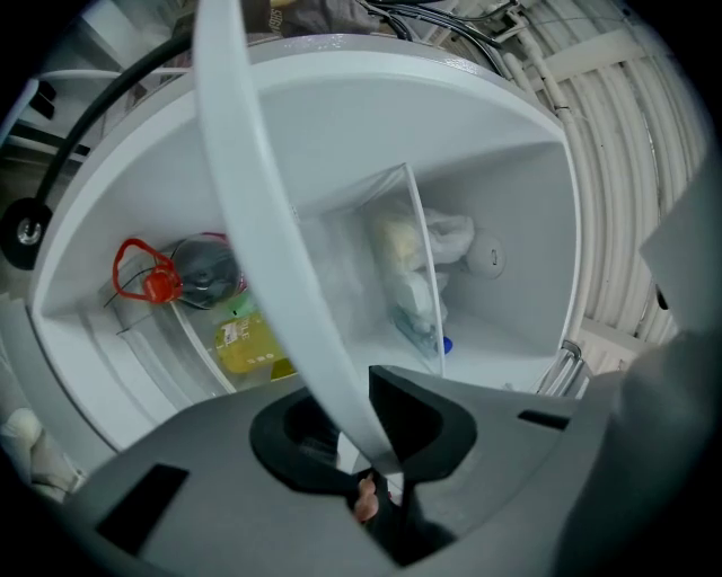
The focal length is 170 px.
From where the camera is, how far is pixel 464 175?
312mm

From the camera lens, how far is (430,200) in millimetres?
434

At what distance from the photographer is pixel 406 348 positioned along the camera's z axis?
449mm

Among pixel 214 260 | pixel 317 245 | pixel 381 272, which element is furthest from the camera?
pixel 381 272

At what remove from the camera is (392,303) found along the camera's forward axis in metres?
0.55

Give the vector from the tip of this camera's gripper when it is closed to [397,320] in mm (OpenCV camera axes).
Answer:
(110, 52, 421)

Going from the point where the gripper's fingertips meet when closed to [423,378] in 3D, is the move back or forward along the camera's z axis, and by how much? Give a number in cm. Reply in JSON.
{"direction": "back", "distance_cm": 3.2}

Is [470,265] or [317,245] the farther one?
[317,245]

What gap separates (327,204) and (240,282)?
9.53 inches

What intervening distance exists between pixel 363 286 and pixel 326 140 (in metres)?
0.44

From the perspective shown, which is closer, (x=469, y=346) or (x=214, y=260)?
(x=214, y=260)

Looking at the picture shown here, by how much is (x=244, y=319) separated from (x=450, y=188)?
531 millimetres

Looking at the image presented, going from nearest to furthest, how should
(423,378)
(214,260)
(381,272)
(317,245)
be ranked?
1. (423,378)
2. (214,260)
3. (317,245)
4. (381,272)

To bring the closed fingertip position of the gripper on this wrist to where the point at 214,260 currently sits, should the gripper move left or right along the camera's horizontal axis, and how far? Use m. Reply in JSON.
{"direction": "left", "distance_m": 0.210}

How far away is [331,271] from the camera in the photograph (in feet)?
1.64

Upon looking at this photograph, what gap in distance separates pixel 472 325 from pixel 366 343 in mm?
329

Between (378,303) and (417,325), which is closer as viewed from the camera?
(417,325)

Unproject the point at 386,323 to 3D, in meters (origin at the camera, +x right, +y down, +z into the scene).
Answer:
(0.090, 0.128, 0.583)

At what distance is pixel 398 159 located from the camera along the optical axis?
0.20 meters

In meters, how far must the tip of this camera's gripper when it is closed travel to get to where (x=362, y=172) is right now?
0.25

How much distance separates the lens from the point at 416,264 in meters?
0.37

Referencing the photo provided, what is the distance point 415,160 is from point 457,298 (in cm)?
44.4

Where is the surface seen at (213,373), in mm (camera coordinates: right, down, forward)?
(-254, 150, 223)

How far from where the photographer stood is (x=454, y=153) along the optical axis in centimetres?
20.2

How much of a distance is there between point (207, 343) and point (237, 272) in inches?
5.72

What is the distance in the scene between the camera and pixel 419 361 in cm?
39.4

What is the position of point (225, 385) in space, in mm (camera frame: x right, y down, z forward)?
(-248, 181, 238)
